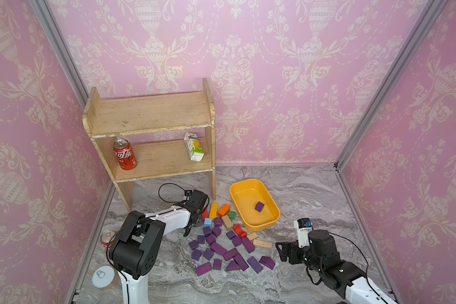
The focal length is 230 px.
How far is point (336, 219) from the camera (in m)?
1.03
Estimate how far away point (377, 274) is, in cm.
87.2
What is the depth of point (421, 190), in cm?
78.4
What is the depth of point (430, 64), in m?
0.75
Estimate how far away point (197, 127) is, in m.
0.76
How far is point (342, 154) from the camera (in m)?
1.20
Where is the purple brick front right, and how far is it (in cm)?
(257, 266), 88.7 cm
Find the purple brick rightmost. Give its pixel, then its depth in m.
(267, 261), 0.880 m
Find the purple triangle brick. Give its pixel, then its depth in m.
(232, 266), 0.871 m
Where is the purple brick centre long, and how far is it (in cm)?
(218, 249), 92.5 cm
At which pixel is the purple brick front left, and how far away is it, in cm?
(200, 270), 88.1 cm
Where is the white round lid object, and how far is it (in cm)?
(102, 276), 81.3 cm
